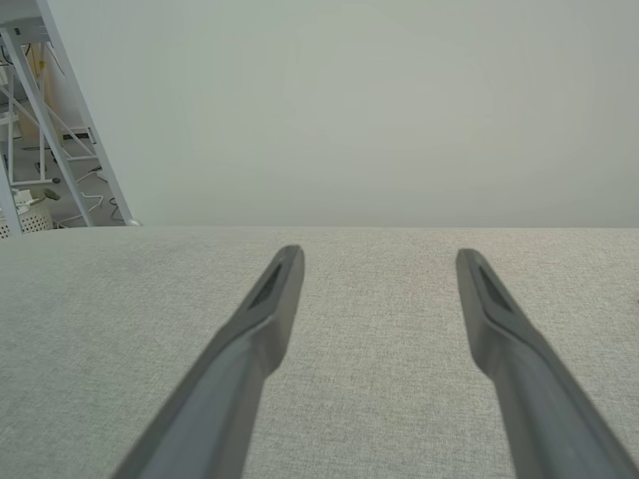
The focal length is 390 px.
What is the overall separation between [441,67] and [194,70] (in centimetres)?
42.8

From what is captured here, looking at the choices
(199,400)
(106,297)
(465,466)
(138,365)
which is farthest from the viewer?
(106,297)

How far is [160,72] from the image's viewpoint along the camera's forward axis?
718 millimetres

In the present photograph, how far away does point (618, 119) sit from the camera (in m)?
0.50

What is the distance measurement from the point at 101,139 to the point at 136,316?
62.0 cm

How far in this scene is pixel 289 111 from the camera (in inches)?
26.33

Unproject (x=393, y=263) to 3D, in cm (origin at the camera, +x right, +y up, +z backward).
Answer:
(7.6, -2.5, -39.4)

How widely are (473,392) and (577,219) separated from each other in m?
0.49

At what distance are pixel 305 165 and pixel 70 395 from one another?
0.50 metres

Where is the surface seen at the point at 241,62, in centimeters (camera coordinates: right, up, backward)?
(-13.1, 29.9, -65.4)

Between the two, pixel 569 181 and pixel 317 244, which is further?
pixel 569 181

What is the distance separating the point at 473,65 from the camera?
53.2 cm

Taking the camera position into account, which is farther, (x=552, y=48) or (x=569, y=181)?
(x=569, y=181)

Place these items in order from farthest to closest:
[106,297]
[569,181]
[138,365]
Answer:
1. [569,181]
2. [106,297]
3. [138,365]

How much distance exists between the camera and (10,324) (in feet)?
1.31

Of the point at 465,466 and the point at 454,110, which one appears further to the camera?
the point at 454,110

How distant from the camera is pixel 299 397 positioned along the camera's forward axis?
0.27 meters

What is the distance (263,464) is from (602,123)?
603 millimetres

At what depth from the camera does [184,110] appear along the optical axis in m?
0.74

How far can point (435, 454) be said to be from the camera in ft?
0.71

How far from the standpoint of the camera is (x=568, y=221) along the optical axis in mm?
596

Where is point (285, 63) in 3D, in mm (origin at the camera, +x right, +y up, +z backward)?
(-55, 288, -628)

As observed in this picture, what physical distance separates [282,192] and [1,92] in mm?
2509
